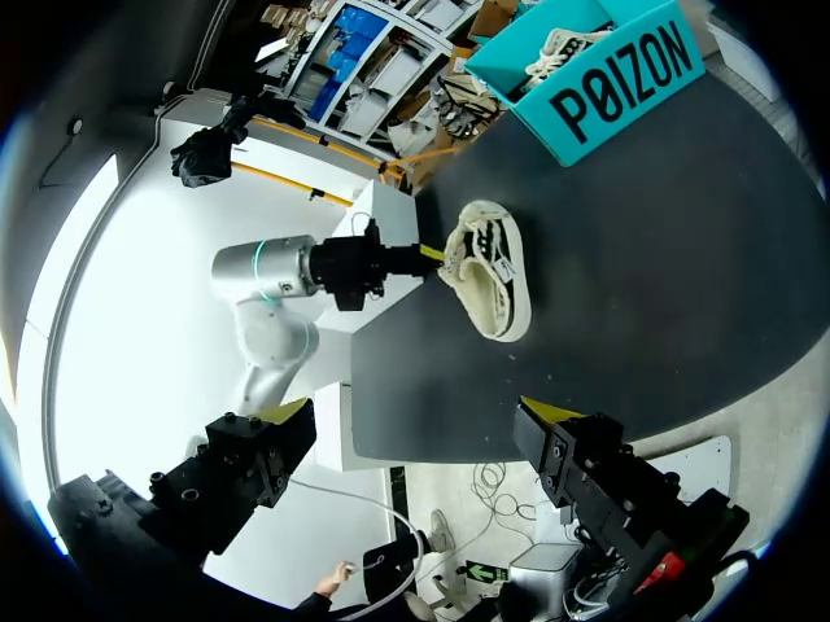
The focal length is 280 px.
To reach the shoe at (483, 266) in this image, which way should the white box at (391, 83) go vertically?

Down

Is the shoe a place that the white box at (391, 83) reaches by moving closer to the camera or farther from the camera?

Closer

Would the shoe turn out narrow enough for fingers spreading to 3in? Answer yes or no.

No

